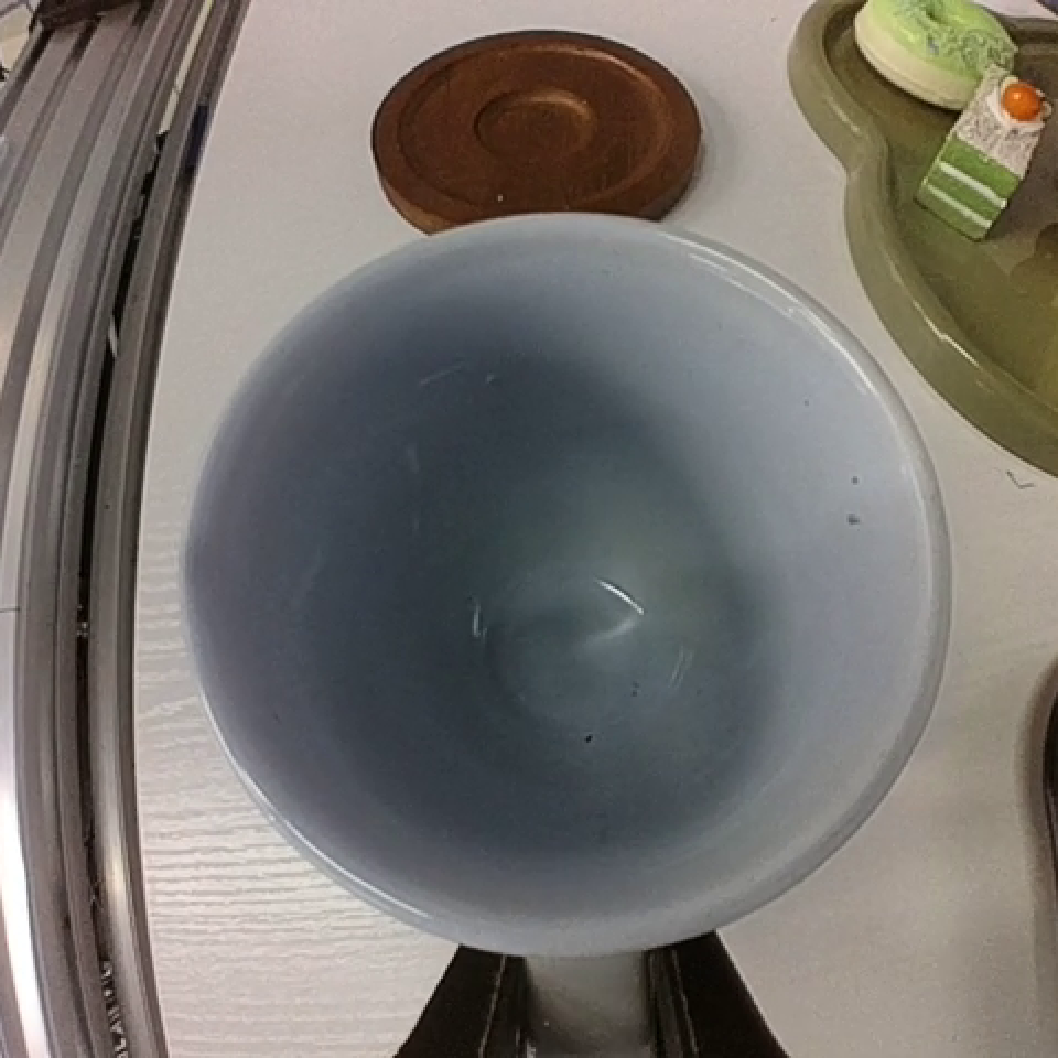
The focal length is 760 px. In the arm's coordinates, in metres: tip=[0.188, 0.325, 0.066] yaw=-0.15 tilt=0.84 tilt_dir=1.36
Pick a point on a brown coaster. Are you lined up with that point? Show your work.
Brown coaster: at (512, 122)
Spot straight below the gripper: (592, 916)
Offset right in the image ≈ -0.020 m
Offset up in the image ≈ 0.227 m
Image right, in the arm's axes = (cos(yaw), sin(yaw)) = (cos(-0.15), sin(-0.15)) = (0.989, -0.149)
Image up, in the arm's axes = (-sin(yaw), cos(yaw)) = (0.149, 0.989)
Move = offset right × image right + offset up × image up = -0.020 × (0.989, -0.149) + 0.227 × (0.149, 0.989) = (0.014, 0.227) m
Goal = tip + move = (0.188, 0.325) + (0.014, 0.227) = (0.202, 0.552) m
Length of the move = √(0.014² + 0.227²) = 0.227 m
Lined up (within 0.02 m)? 0.227 ≥ 0.02, so no
